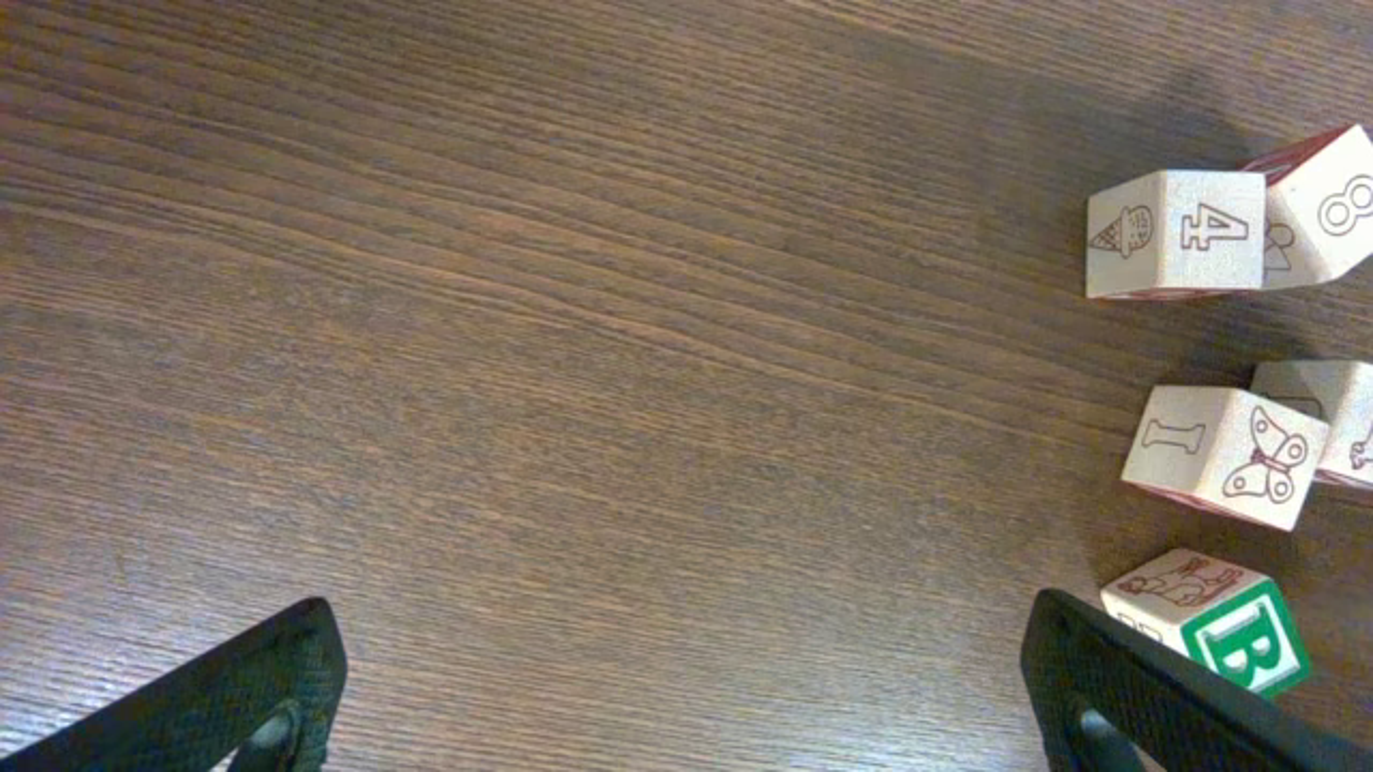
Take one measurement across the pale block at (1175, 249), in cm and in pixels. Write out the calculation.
True size ≈ 3.2 cm
Opposite edges: (1175, 170), (1175, 297)
Size in the image = 297 - 170 = 127 px
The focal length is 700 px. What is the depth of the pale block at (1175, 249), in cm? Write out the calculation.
Depth = focal length × true size / size in the image = 700 × 3.2 / 127 = 17.6 cm
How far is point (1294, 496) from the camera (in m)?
0.181
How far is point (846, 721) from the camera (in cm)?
20.5
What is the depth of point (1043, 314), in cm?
20.7
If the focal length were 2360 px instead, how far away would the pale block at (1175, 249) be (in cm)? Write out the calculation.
Depth = focal length × true size / size in the image = 2360 × 3.2 / 127 = 59.5 cm
